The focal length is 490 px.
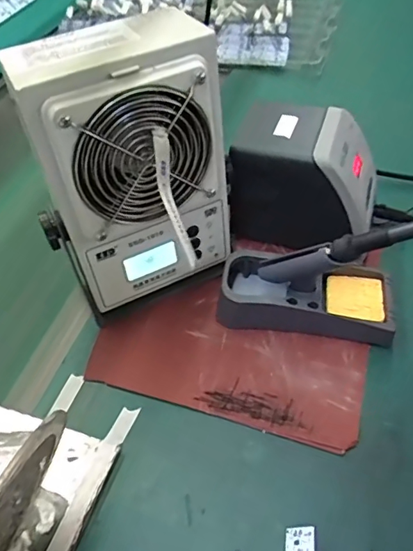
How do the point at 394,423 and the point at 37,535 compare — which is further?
the point at 394,423

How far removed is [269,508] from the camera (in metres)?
0.371

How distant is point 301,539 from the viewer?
34.7 cm

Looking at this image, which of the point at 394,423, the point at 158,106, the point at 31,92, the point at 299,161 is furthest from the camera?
the point at 299,161

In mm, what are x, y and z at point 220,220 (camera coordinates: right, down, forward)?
(14, -54, 483)

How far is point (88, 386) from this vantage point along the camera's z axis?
1.484 ft

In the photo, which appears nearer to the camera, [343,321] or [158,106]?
[158,106]

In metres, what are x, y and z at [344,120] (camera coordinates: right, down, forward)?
(0.140, -0.158, 0.498)

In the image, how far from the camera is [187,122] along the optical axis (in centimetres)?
38.3

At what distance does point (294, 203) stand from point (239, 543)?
0.321 m

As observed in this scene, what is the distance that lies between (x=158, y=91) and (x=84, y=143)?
0.065 m

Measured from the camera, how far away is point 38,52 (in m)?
0.364

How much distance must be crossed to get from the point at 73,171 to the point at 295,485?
11.82 inches

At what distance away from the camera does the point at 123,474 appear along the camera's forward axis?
394mm

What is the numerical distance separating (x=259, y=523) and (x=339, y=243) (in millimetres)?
236

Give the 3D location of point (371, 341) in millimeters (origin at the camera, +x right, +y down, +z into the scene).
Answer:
(158, 64, 464)

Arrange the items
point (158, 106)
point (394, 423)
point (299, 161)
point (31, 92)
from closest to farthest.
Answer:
point (31, 92) → point (158, 106) → point (394, 423) → point (299, 161)

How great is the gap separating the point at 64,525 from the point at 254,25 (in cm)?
86.5

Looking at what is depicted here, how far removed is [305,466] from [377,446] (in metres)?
0.064

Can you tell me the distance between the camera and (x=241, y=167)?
498 millimetres

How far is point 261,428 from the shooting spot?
0.417 m

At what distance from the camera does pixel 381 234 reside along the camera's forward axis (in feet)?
1.332

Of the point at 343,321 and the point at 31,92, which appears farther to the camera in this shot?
the point at 343,321
